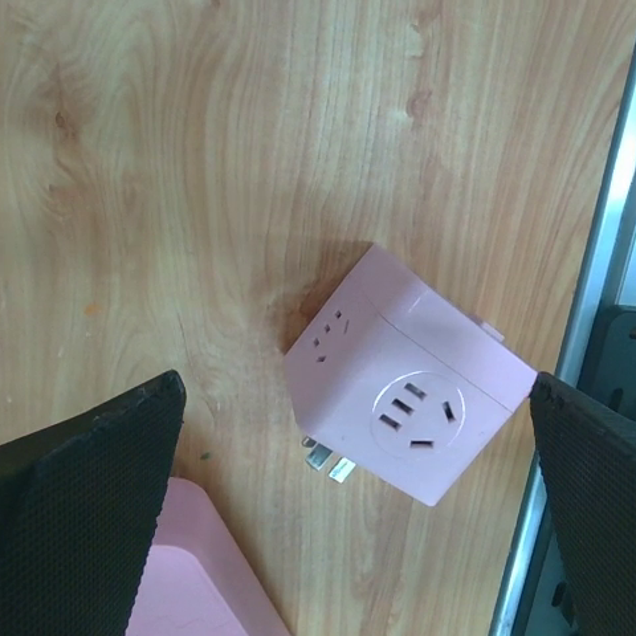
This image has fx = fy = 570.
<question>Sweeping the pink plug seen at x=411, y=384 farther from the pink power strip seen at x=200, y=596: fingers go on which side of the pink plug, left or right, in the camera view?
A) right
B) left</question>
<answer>B)</answer>
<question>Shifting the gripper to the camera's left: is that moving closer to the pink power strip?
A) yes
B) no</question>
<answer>A)</answer>
